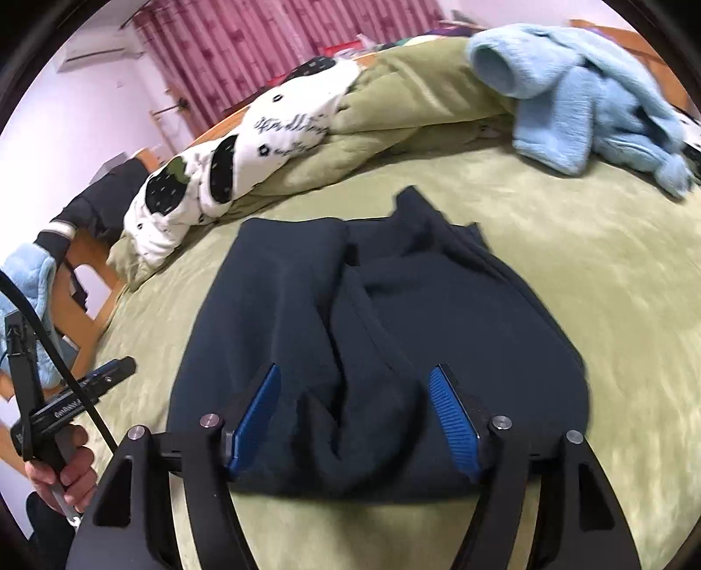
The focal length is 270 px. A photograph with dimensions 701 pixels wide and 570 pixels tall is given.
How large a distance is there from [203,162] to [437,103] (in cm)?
56.4

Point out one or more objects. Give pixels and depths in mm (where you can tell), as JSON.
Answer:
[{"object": "dark garment", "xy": [381, 333]}, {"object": "green bedspread", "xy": [570, 245], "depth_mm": 218}]

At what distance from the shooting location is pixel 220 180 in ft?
1.712

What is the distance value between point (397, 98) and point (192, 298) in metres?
0.520

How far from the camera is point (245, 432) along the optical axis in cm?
7.1

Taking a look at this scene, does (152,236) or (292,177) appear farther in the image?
(152,236)

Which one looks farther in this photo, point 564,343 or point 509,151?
point 509,151

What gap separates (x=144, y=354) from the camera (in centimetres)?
38.3

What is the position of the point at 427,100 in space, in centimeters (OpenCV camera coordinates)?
(12.6, -34.6, 36.8)

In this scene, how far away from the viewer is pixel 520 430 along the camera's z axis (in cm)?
6.6

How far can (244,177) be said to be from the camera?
50.0 cm

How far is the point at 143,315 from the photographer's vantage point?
0.498 metres

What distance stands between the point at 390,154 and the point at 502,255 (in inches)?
15.05

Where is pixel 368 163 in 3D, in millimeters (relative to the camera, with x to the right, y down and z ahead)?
(27, -287, 524)

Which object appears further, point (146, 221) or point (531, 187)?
point (146, 221)

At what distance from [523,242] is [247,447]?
0.980 ft

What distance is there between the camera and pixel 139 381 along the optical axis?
1.115 feet

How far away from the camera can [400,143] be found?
481mm
